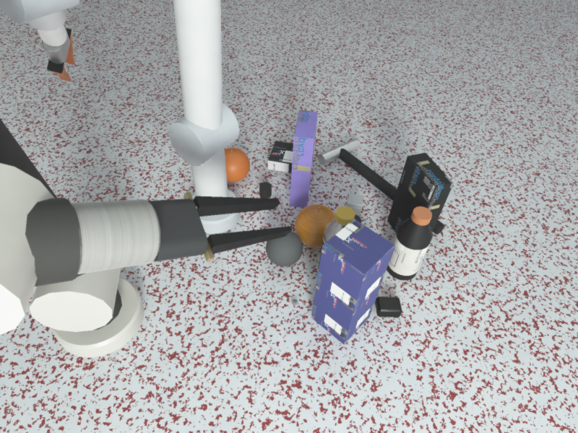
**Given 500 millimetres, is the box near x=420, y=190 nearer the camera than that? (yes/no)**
No.

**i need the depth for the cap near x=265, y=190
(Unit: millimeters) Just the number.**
866

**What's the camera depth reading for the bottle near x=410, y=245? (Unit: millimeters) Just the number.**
685

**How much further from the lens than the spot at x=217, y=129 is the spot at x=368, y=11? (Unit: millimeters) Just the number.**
988

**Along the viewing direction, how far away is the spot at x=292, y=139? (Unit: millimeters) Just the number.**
1036

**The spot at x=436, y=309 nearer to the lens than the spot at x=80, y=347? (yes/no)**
No.

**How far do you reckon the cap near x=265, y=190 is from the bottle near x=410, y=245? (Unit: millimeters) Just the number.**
324

